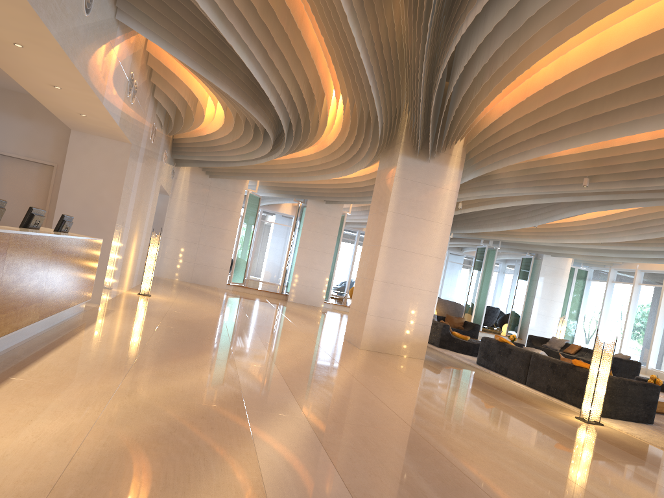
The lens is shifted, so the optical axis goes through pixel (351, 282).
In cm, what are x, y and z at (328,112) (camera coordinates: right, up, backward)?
(-41, 296, -1003)

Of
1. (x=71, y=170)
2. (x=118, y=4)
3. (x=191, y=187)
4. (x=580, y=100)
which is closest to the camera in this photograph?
(x=118, y=4)

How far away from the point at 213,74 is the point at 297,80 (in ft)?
3.87

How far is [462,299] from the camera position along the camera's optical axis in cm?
2940

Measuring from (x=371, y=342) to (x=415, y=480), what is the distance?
6505 mm

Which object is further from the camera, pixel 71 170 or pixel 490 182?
pixel 490 182

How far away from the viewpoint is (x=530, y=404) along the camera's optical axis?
7.86 metres

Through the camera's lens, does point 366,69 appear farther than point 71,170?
No

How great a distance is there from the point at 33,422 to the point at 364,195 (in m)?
13.8

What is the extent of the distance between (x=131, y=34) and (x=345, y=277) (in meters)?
20.8

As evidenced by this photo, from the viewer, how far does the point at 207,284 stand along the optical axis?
62.7 ft

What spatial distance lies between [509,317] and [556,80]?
16.7 metres

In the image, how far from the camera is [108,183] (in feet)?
29.8

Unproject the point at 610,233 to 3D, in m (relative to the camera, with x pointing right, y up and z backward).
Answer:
(6.78, 1.29, -15.07)

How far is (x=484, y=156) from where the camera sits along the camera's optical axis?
32.3ft

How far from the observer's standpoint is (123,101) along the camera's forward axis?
7778mm

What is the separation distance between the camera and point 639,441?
6748 millimetres

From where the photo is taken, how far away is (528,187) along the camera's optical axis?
1112 cm

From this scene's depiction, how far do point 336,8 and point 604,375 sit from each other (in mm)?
5457

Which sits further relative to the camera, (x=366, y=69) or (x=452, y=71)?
(x=452, y=71)

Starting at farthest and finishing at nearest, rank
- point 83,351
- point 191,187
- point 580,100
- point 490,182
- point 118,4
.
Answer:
1. point 191,187
2. point 490,182
3. point 580,100
4. point 118,4
5. point 83,351

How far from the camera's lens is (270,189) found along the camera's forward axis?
20.4m

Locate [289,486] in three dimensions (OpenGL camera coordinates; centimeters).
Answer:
(-35, -114, -321)
